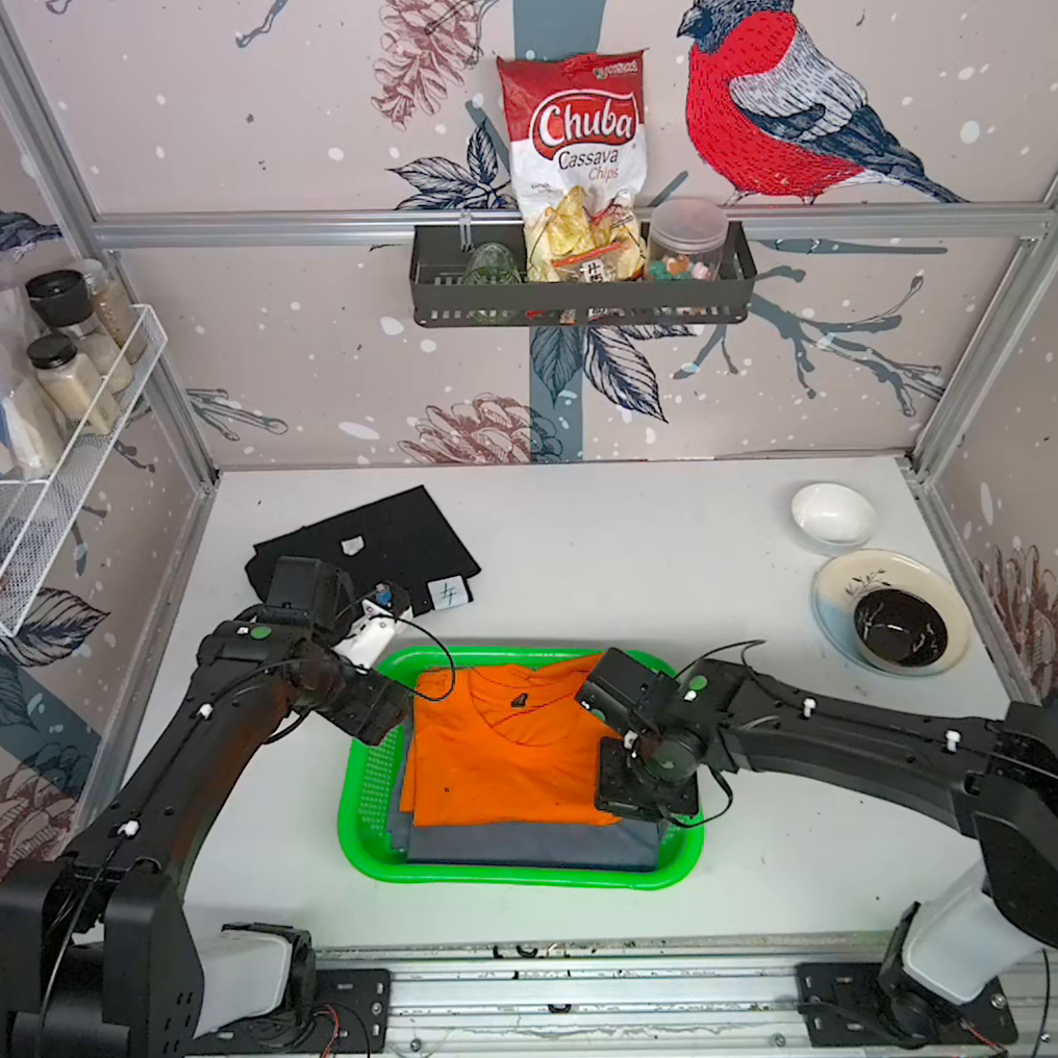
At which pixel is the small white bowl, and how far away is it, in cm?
(828, 513), 112.7 cm
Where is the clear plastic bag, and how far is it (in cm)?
(3, 322), 71.7 cm
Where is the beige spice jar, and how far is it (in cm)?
(81, 396), 78.4 cm
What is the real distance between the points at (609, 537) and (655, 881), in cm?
52.1
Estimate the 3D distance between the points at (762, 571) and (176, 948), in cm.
88.9
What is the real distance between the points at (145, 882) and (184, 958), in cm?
6.2
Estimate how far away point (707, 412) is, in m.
1.243
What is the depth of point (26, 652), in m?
0.861
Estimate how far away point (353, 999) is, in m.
0.748
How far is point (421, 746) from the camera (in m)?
0.884
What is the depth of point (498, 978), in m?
0.778
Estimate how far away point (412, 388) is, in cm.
118.3
